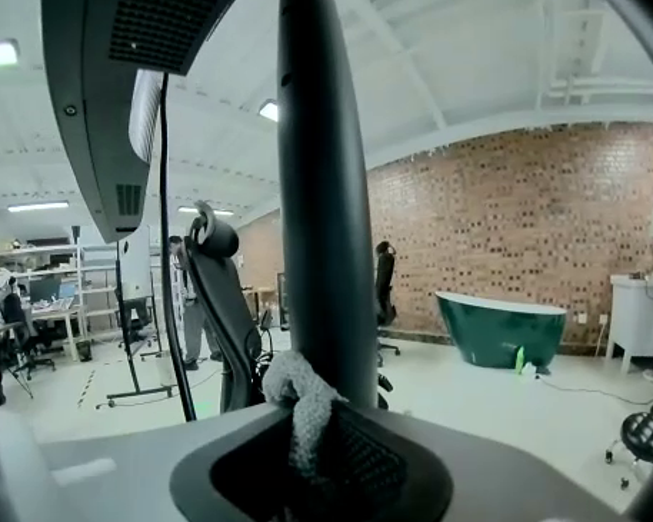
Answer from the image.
Query: How much depth separates the spot at pixel [209, 232] from the spot at pixel [435, 316]?
Result: ~185.4 centimeters
Query: Tell me how far into the scene the grey cloth sits, measured from the camera.
Result: ~8.3 centimeters
Query: 3.7 centimeters — is the spot at pixel [329, 414] closer than that to the camera?
Result: Nope
